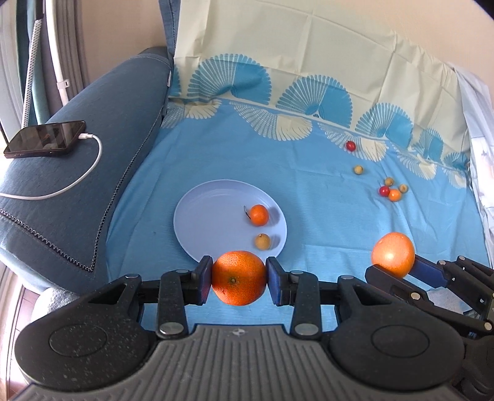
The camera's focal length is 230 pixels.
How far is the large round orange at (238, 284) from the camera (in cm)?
13.6
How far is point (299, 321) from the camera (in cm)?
6.4
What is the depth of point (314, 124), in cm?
68.5
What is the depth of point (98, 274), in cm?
27.8
